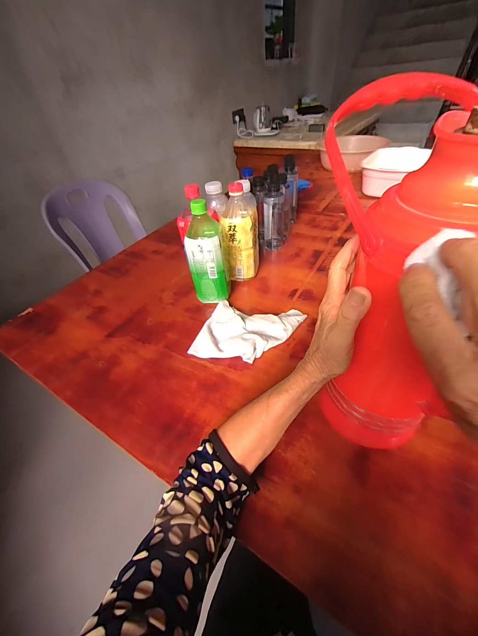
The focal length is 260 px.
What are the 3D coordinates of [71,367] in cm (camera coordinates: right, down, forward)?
(-33.0, 9.8, 51.0)

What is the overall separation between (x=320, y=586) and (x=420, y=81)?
48.6cm

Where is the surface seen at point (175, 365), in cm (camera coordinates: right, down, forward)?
(-12.1, 9.1, 49.4)

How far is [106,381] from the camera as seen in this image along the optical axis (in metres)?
0.477

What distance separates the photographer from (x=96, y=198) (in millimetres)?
1081

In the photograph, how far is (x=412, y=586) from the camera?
26.1 cm

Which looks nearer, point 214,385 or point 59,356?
point 214,385

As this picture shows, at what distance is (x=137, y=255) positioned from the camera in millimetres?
819

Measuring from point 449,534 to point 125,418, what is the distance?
44.6 centimetres

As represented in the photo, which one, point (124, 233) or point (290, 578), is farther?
point (124, 233)

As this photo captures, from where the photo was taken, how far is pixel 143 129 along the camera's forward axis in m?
1.779

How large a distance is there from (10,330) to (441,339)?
0.794 meters

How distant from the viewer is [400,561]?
0.274 meters

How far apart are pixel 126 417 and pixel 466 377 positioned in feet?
1.453

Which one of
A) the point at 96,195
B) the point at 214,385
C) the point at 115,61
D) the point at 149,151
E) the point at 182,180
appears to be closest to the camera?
the point at 214,385

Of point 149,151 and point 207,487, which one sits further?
point 149,151

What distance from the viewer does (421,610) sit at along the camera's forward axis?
0.249m

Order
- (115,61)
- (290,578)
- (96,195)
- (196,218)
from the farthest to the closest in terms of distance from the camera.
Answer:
1. (115,61)
2. (96,195)
3. (196,218)
4. (290,578)

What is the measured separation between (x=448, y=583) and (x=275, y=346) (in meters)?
0.344

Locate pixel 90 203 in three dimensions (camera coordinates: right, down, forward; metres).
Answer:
(-0.612, -0.475, 1.072)

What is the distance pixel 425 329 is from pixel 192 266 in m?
0.458

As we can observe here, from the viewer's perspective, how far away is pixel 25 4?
1.153 metres

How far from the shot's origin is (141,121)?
68.85 inches
